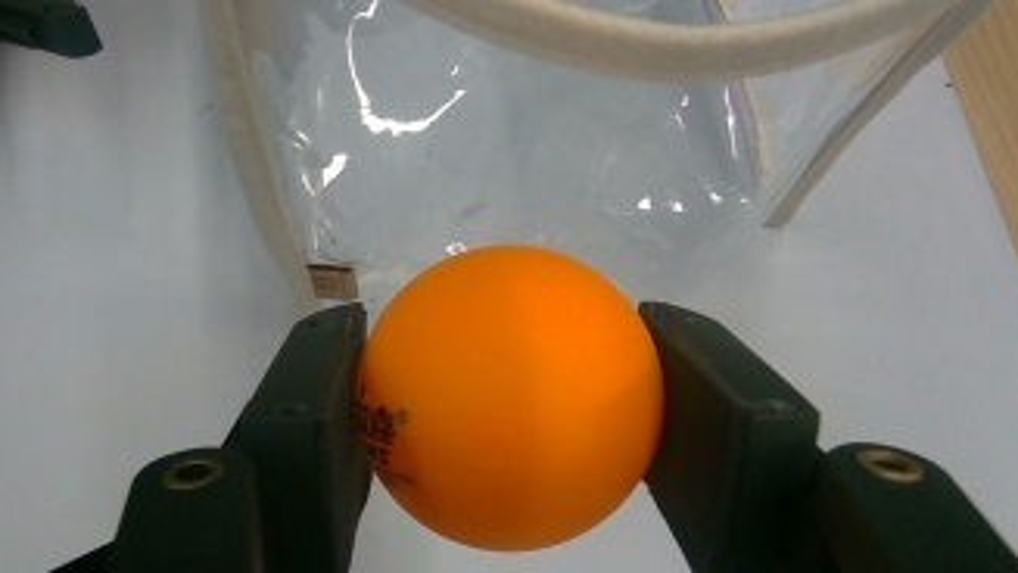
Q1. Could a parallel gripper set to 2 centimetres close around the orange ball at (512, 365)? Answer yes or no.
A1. no

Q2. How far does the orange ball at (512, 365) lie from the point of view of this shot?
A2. The camera is 8.5 centimetres from the orange ball at (512, 365).

